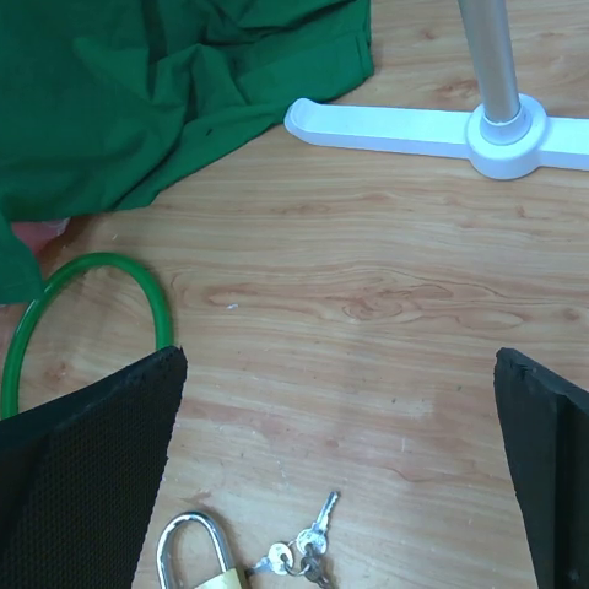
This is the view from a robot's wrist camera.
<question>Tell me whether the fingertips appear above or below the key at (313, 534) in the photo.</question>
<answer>The fingertips appear above the key at (313, 534) in the photo.</answer>
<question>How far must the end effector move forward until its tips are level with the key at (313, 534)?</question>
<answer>Close to 2.1 centimeters.</answer>
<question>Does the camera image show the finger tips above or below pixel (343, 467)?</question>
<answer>The finger tips appear above pixel (343, 467) in the camera image.</answer>
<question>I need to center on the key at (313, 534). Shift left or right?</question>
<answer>Going by the photo, left.</answer>
